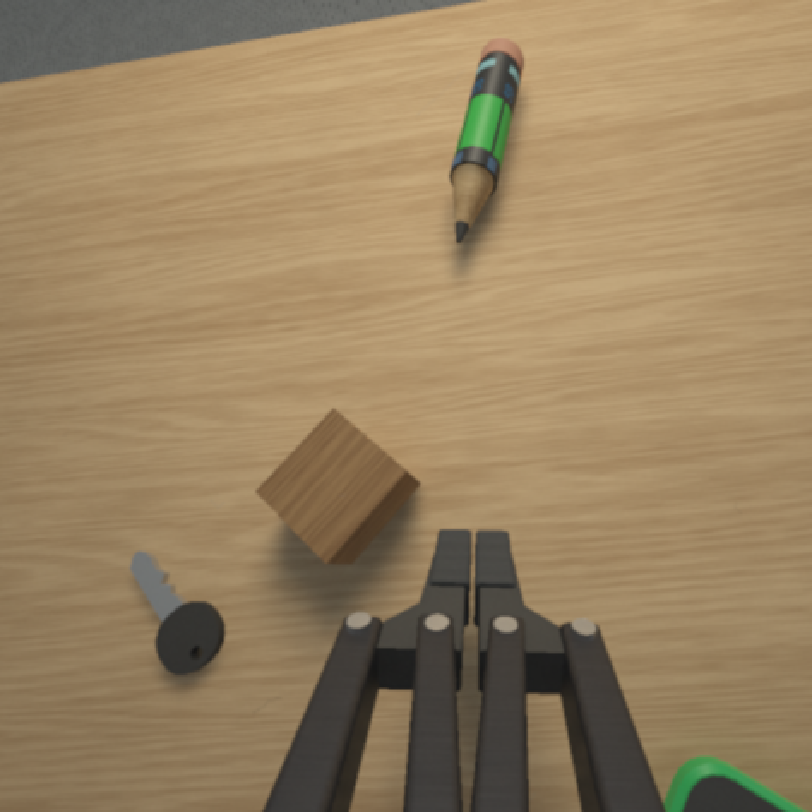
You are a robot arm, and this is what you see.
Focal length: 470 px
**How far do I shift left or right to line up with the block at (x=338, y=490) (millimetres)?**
My estimate is 39mm to the left.

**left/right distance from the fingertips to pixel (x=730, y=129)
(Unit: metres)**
Best guess: 0.102m to the right.

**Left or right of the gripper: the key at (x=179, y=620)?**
Easy: left.

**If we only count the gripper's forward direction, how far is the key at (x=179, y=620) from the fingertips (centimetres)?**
Roughly 0.6cm.

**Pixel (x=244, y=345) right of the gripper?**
Nope

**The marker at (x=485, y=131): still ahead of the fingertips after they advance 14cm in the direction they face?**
Nope

